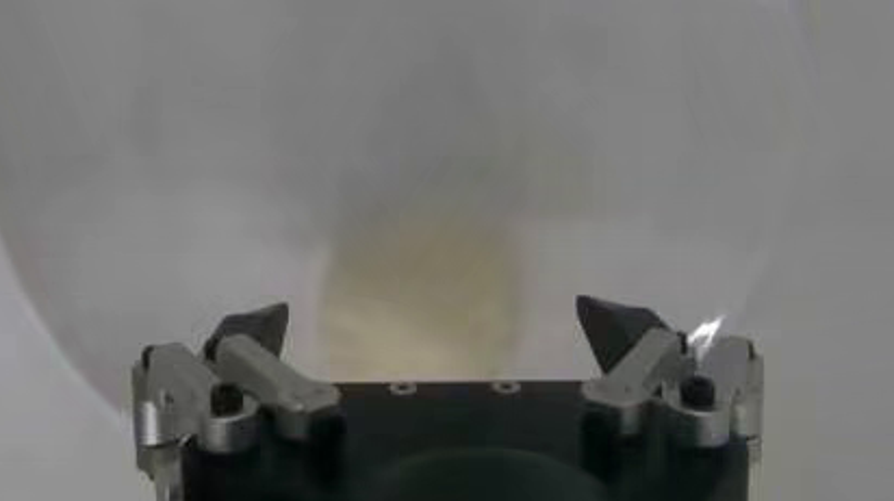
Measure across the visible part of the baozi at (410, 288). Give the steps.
Actual size ≈ 8.1 cm
Edge pixels: (324, 288), (519, 288)
Size in the image = 519 − 324 = 195 px
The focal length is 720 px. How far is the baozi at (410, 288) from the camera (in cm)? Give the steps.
Depth = focal length × actual size / size in the image = 720 × 8.1 / 195 = 29.9 cm
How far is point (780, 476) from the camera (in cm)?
34.1
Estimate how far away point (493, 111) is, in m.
0.289
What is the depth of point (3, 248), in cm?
24.9
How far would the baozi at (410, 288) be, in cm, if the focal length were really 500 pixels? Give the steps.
Depth = focal length × actual size / size in the image = 500 × 8.1 / 195 = 20.8 cm
